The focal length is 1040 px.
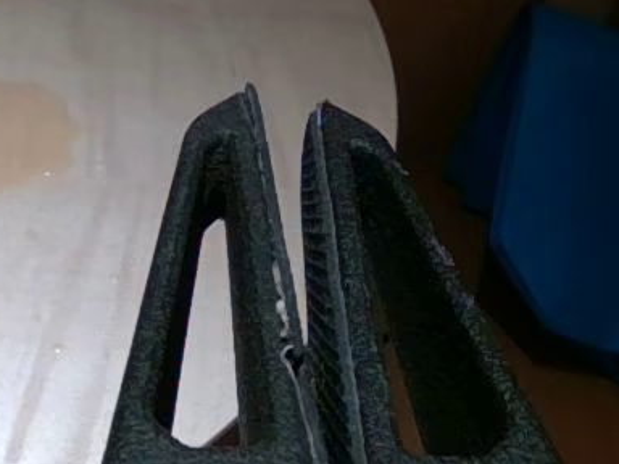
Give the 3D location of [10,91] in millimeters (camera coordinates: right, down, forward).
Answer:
(-129, -61, 435)

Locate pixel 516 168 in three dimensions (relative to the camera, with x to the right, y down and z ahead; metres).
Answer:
(0.140, -0.045, 0.734)

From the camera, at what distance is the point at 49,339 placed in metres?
0.347

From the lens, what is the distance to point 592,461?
0.707m

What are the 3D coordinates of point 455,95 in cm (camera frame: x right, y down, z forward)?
(12.7, -12.3, 94.1)

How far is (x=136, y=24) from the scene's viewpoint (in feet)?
1.577

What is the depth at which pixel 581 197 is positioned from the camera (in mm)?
738

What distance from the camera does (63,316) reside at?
354 mm

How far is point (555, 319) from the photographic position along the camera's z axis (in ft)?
2.356

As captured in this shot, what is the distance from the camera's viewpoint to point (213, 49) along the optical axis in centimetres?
47.5

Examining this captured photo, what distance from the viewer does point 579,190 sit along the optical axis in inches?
29.12

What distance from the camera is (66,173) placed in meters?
0.404
